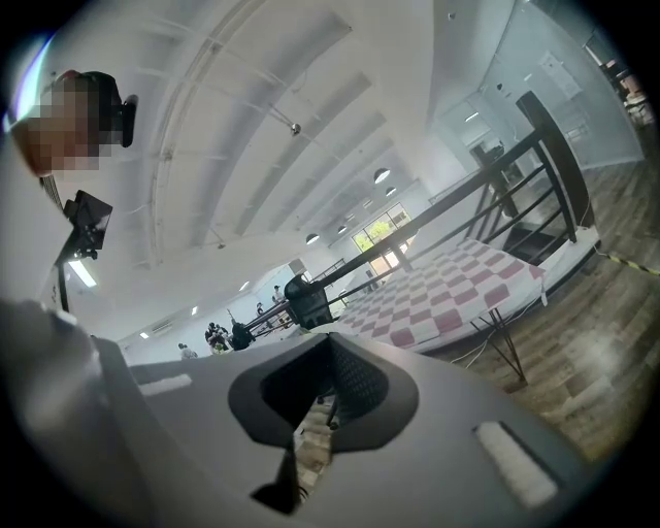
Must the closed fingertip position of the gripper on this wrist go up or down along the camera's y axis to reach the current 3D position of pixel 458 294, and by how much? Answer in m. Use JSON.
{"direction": "down", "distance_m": 0.077}

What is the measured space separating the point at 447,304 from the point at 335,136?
15.142ft

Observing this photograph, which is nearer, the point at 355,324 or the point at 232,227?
the point at 355,324

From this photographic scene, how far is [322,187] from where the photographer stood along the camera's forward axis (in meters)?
5.180

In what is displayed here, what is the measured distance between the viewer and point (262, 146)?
9.098 ft

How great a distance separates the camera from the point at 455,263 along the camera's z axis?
27.62 inches

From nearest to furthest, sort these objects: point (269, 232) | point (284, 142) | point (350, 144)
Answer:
point (284, 142) → point (350, 144) → point (269, 232)

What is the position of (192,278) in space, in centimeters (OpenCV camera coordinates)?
(-411.2, 57.8, 374.6)

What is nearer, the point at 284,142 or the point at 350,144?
the point at 284,142

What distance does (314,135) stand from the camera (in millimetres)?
3221

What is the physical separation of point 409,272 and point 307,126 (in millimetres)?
3825

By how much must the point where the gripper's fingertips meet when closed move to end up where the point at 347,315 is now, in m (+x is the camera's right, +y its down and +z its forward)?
(0.131, 0.356, 1.003)

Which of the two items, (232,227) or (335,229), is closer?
(232,227)

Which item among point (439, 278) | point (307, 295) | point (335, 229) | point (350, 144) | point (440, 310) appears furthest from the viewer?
point (335, 229)

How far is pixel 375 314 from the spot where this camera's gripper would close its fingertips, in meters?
0.817

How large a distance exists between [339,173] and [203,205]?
424.8 centimetres

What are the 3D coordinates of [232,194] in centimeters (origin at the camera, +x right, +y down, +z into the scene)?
(-241.4, -161.5, 332.9)

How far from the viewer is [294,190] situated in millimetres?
4614

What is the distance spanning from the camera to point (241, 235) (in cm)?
500.2

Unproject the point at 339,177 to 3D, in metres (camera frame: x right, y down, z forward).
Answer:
(0.341, -2.917, 5.185)

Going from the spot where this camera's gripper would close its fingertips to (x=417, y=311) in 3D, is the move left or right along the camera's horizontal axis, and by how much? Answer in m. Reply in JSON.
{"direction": "right", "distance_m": 0.375}

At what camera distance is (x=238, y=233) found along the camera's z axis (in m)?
4.791

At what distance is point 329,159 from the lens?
4228mm

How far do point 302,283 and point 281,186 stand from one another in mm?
3720

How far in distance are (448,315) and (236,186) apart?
14.133 ft

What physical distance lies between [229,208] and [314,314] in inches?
152.25

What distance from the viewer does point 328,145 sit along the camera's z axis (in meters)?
3.722
